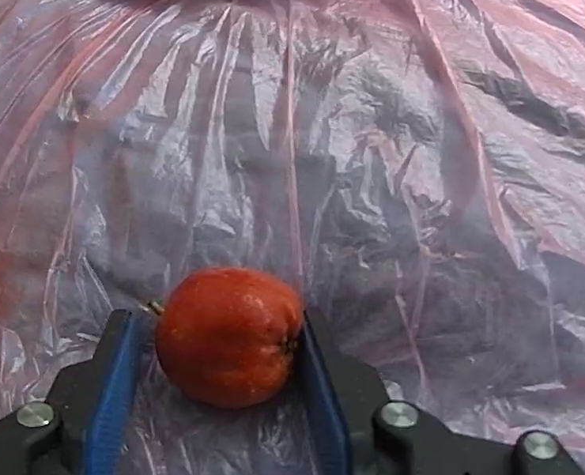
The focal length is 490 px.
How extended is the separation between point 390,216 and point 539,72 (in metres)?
0.10

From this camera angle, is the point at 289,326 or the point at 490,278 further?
the point at 490,278

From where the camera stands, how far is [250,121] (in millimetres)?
147

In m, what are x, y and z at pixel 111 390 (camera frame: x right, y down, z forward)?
(-0.033, 0.030, 0.085)

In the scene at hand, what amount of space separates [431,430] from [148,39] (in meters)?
0.16

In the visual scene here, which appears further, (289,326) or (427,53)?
(427,53)

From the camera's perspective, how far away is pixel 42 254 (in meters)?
0.12

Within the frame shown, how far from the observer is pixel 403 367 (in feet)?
0.37

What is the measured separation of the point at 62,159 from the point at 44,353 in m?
0.06

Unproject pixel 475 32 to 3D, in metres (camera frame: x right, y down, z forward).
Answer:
(0.079, -0.082, 0.180)

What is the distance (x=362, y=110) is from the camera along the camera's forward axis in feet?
0.50

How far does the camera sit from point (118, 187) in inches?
5.21

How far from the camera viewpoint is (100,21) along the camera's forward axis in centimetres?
17.2

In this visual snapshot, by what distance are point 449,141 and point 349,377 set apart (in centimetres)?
8.7

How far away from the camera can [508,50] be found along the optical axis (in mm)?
176

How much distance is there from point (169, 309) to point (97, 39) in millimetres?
123

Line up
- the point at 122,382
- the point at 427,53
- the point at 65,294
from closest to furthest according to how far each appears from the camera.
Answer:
the point at 122,382
the point at 65,294
the point at 427,53

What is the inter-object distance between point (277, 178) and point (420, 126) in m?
0.05

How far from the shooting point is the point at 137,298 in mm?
118

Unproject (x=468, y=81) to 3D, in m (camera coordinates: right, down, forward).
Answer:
(0.065, -0.055, 0.162)

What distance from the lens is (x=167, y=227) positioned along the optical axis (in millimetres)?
127

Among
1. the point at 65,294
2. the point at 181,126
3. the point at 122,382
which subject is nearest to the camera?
the point at 122,382

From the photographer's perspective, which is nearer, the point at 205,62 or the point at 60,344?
the point at 60,344
